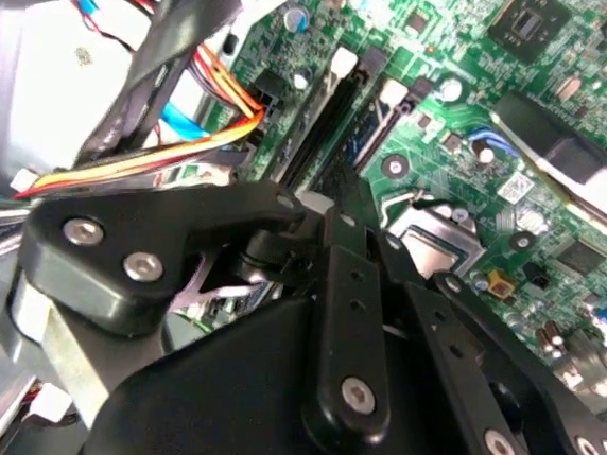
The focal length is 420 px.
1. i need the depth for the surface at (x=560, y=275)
208 millimeters
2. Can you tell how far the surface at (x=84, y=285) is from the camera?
70 millimeters
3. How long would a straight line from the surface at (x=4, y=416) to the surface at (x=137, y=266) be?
176 millimeters
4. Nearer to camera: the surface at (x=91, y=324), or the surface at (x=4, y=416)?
the surface at (x=91, y=324)
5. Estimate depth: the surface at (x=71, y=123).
202 millimeters
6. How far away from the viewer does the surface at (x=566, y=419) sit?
86 millimeters
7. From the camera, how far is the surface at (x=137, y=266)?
75 millimeters
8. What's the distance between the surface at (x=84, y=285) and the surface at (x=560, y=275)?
217 millimeters
